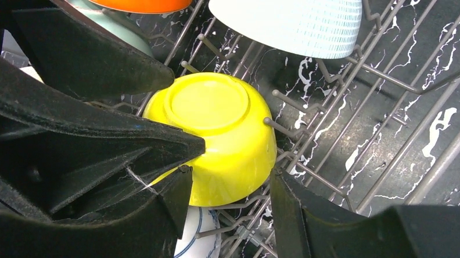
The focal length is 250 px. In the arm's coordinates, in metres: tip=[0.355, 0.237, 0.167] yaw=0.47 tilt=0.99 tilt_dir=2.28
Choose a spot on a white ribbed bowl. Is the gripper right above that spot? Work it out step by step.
White ribbed bowl: pixel (309, 28)
Spot straight below the gripper: (238, 170)
Gap right in the image ≈ 0.047 m
Gap up in the image ≈ 0.082 m
Image right, in the arm's axes = (cos(yaw), sin(yaw)) = (cos(0.47), sin(0.47)) = (0.892, 0.453)
Image up, in the arm's axes = (-sin(yaw), cos(yaw)) = (-0.453, 0.892)
Move = gap right · image right + gap up · image up = 0.047 · (0.892, 0.453) + 0.082 · (-0.453, 0.892) = (0.005, 0.094) m
Goal = tip + move = (0.355, 0.237) + (0.005, 0.094) = (0.360, 0.331) m
Length of the move = √(0.005² + 0.094²) = 0.094 m
Lined up (within 0.02 m)? 0.094 ≥ 0.02, so no
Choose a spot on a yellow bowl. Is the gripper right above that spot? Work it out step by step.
Yellow bowl: pixel (209, 104)
Spot straight below the gripper: (238, 170)
Gap right in the image ≈ -0.020 m
Gap up in the image ≈ 0.045 m
Image right, in the arm's axes = (cos(yaw), sin(yaw)) = (cos(0.47), sin(0.47)) = (0.892, 0.453)
Image up, in the arm's axes = (-sin(yaw), cos(yaw)) = (-0.453, 0.892)
Move = gap right · image right + gap up · image up = -0.020 · (0.892, 0.453) + 0.045 · (-0.453, 0.892) = (-0.038, 0.031) m
Goal = tip + move = (0.355, 0.237) + (-0.038, 0.031) = (0.317, 0.268) m
Length of the move = √((-0.038)² + 0.031²) = 0.049 m
Lined up (within 0.02 m)? 0.049 ≥ 0.02, so no
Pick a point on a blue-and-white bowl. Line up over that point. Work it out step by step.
Blue-and-white bowl: pixel (196, 256)
Spot straight below the gripper: (238, 170)
Gap right in the image ≈ -0.042 m
Gap up in the image ≈ -0.066 m
Image right, in the arm's axes = (cos(yaw), sin(yaw)) = (cos(0.47), sin(0.47)) = (0.892, 0.453)
Image up, in the arm's axes = (-sin(yaw), cos(yaw)) = (-0.453, 0.892)
Move = gap right · image right + gap up · image up = -0.042 · (0.892, 0.453) + (-0.066) · (-0.453, 0.892) = (-0.008, -0.078) m
Goal = tip + move = (0.355, 0.237) + (-0.008, -0.078) = (0.347, 0.159) m
Length of the move = √((-0.008)² + (-0.078)²) = 0.078 m
Lined up before the move (within 0.02 m)? 0.078 ≥ 0.02, so no
